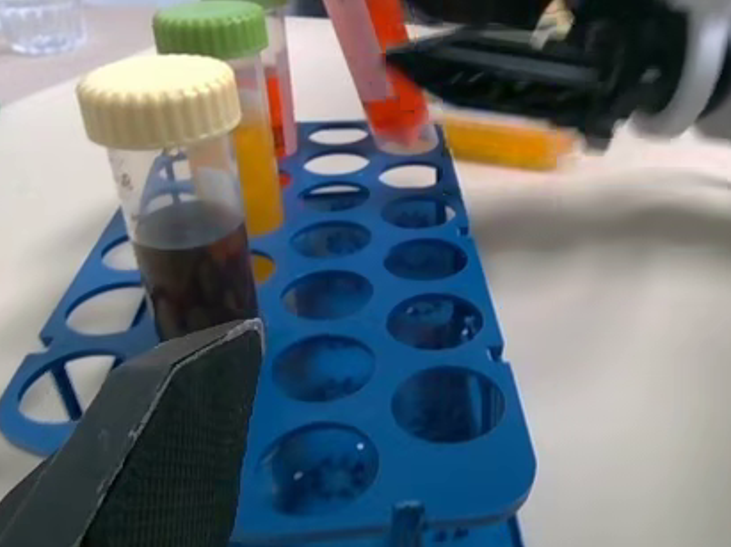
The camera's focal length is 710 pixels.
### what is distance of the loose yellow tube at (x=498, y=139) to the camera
41.7 centimetres.

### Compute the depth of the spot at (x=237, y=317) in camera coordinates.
19.9 centimetres.

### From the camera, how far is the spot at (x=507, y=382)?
17.7 centimetres.

